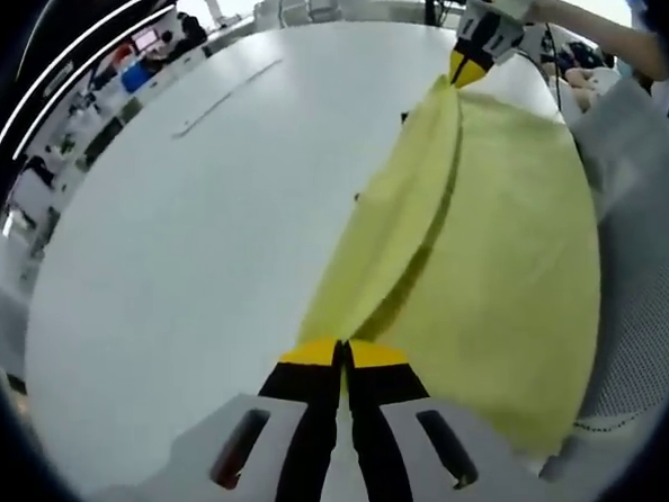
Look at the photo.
In camera coordinates, the surface at x=446, y=375 has a depth of 11 cm.
Measured from the camera, the white worktop at x=172, y=233 sits behind the yellow garment at x=501, y=277 by 8 cm.
The scene depth at the surface at x=386, y=116 is 23 cm.
The z-distance from the camera to the surface at x=295, y=168 is 21 cm.
